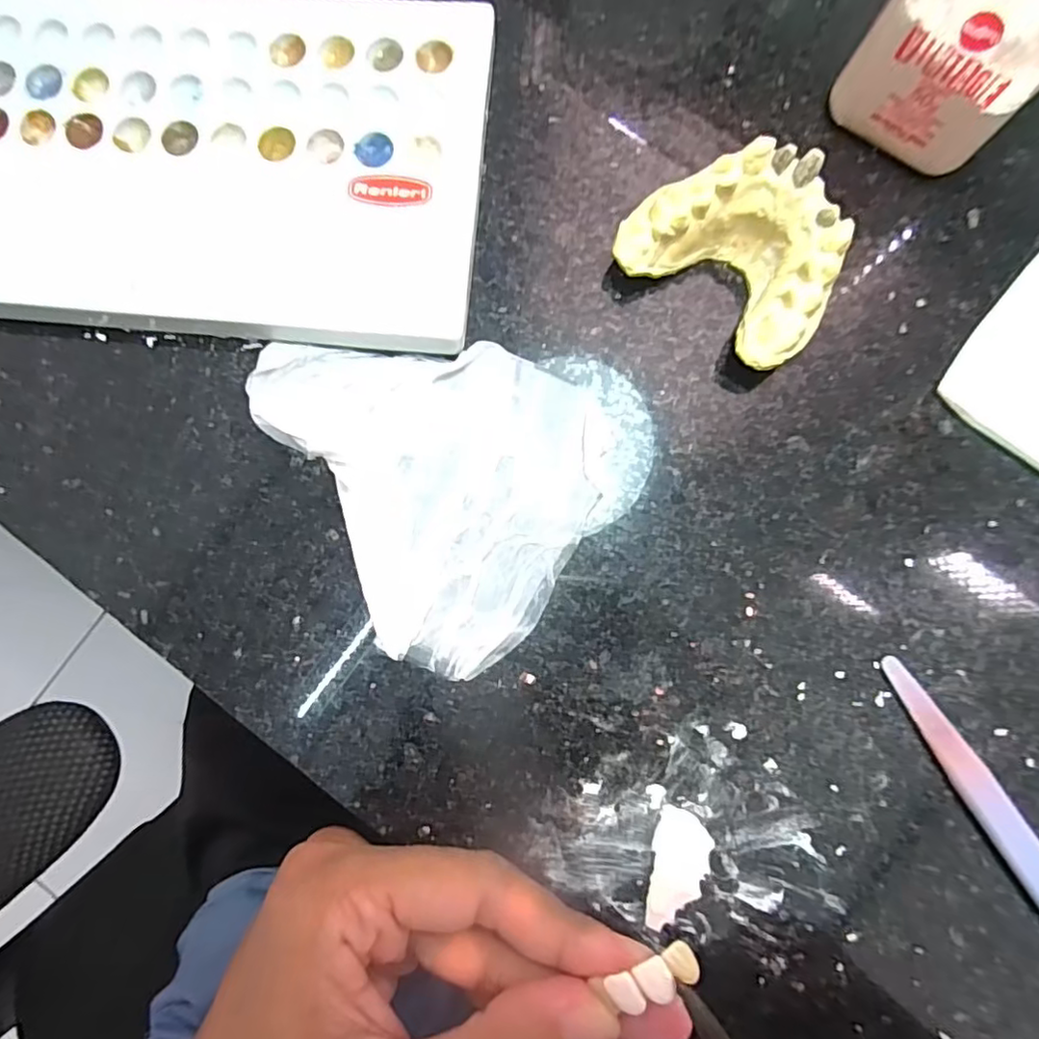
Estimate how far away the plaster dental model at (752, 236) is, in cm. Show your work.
Edge pixels: (644, 199), (817, 330)
Actual size: about 5.6 cm
Size in pixels = sqrt((817 - 644)^2 + (330 - 199)^2) = 217 px
Focal length: about 610 px
Depth = focal length * actual size / size in pixels = 610 * 5.6 / 217 = 15.7 cm
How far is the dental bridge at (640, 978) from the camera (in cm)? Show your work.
Edge pixels: (604, 1002), (697, 960)
Actual size: about 2.2 cm
Size in pixels = sqrt((697 - 604)^2 + (1002 - 960)^2) = 102 px
Depth = focal length * actual size / size in pixels = 610 * 2.2 / 102 = 13.2 cm
